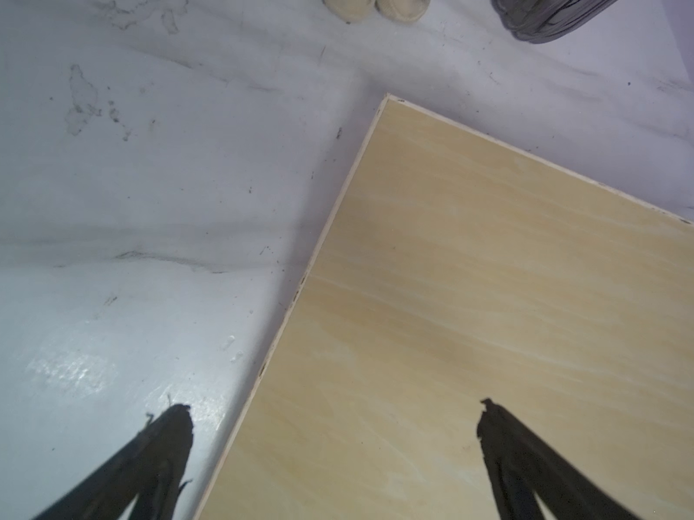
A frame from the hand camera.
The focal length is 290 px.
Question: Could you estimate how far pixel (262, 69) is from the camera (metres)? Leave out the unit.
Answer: 0.163

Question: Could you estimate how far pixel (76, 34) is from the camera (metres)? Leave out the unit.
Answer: 0.127

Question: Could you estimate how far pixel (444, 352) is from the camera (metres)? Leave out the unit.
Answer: 0.172

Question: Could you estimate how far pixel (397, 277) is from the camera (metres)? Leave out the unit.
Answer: 0.175

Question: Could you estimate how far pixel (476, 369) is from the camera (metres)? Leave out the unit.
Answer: 0.174

